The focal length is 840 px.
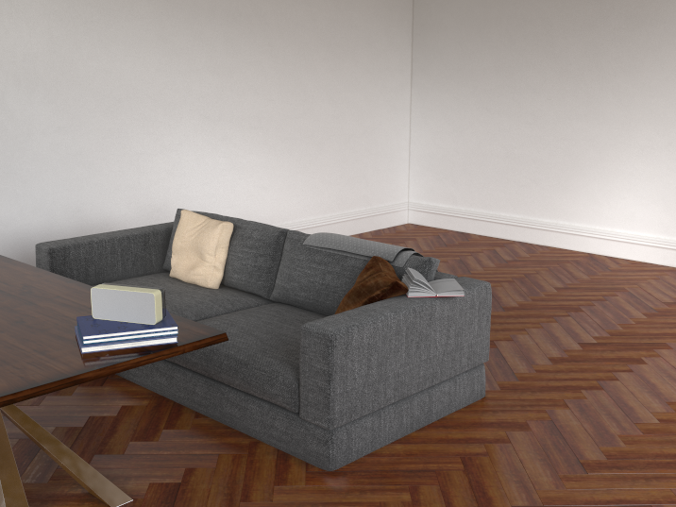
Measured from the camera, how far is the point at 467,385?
4405mm

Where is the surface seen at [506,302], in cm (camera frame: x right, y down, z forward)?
(128, 37, 637)

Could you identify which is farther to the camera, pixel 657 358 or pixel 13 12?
pixel 13 12

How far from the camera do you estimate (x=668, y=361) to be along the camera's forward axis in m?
5.13

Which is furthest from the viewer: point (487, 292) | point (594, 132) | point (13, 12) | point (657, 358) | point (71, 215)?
point (594, 132)

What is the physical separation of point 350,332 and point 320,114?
4957mm

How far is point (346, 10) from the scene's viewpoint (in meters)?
8.32

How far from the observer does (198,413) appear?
170 inches

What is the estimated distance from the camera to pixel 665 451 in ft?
12.9

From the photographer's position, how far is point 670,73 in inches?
288

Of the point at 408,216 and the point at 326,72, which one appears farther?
the point at 408,216

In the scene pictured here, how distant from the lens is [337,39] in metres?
8.30

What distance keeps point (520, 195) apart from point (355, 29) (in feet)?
7.75

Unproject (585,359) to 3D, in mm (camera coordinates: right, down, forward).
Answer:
(1519, 649, 5148)

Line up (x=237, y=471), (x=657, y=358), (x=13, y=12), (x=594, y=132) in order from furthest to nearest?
(x=594, y=132) → (x=13, y=12) → (x=657, y=358) → (x=237, y=471)

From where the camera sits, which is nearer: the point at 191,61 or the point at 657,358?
the point at 657,358

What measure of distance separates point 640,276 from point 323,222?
3.09 m

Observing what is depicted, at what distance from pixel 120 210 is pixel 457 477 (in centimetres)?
410

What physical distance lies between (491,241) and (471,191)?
2.12 feet

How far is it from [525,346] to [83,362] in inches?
129

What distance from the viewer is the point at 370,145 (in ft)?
29.2

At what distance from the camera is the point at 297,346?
163 inches

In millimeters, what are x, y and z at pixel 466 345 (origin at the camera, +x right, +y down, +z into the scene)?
(667, 475, 4341)
